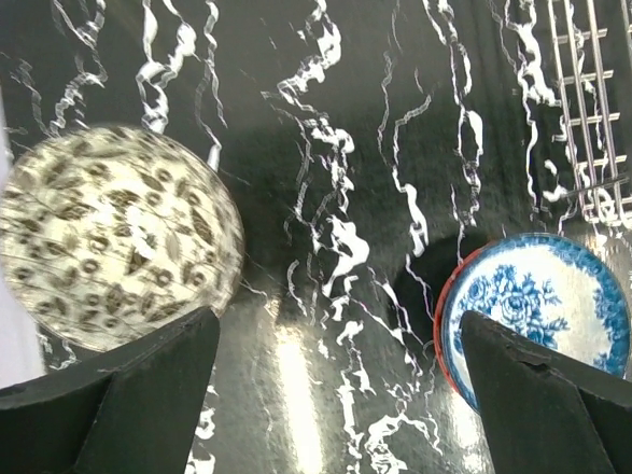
Query: Which side of the image centre is crowded by the dish rack at pixel (618, 70), left or right?
Result: right
Query: Swinging the camera to the left, is the brown-patterned bowl at pixel (123, 234) lost from view earlier or later than the middle of the current shot?
Result: later
Query: Is more or less of the brown-patterned bowl at pixel (123, 234) found on the photo's left half than on its right half?
Result: more
Query: If the photo were rotated 360 degrees, which side would the blue-flowered bowl at pixel (539, 284) end up on, right or left?
Result: right
